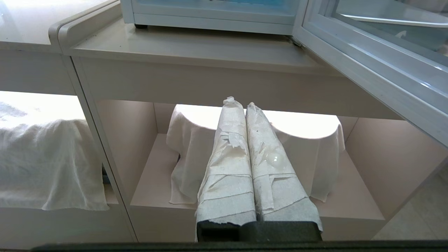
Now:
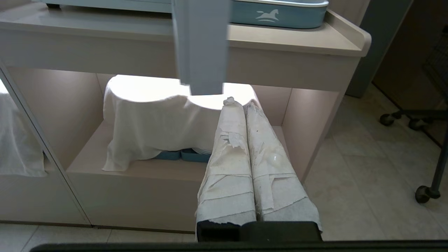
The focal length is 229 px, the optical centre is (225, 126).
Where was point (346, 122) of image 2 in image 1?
hidden
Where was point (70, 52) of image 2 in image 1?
[175, 84]
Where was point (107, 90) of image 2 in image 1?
[176, 114]
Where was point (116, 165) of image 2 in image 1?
[183, 196]
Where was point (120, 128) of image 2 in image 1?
[193, 157]
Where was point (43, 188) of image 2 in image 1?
[100, 220]
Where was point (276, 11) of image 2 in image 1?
[404, 33]
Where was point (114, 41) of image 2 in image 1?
[234, 72]
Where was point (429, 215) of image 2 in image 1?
out of view
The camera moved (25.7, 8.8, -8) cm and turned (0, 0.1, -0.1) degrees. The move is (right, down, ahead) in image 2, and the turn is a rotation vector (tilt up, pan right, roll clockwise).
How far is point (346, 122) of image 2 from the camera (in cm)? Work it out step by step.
Same point in image 1: hidden, so can't triangulate
Depth ≈ 176.9 cm
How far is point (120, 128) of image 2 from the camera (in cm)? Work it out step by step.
Same point in image 1: (193, 157)
Lens distortion: small
Corrected for the turn = (193, 157) rotated by (0, -0.1, 0.1) degrees = (193, 157)
Parallax in x = 193 − 120 = 73 px
Pixels from centre = 193 − 225 = -32 px
Depth = (focal length × move right − pixels from centre × move ahead) ÷ parallax = (229 × 25.7 − (-32) × (-8)) ÷ 73 = (5885.3 − 256) ÷ 73 = 5629.3 ÷ 73 = 77.1 cm
